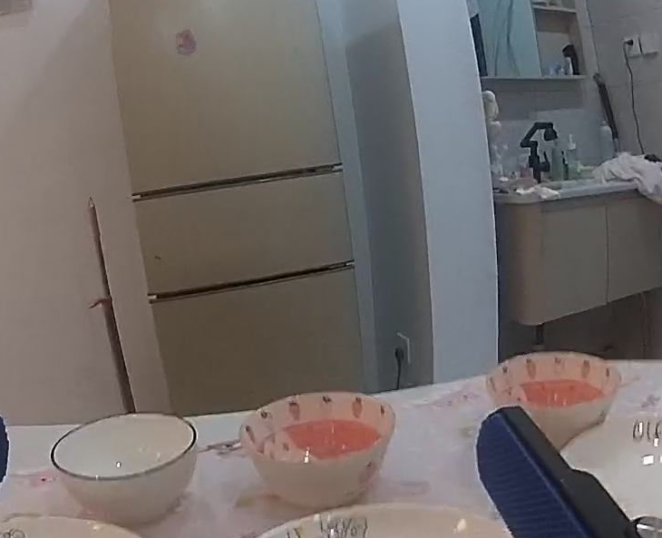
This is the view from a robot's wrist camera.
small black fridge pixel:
not in view
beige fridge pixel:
<233, 150>
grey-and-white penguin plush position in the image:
not visible
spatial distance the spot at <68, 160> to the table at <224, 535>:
156 cm
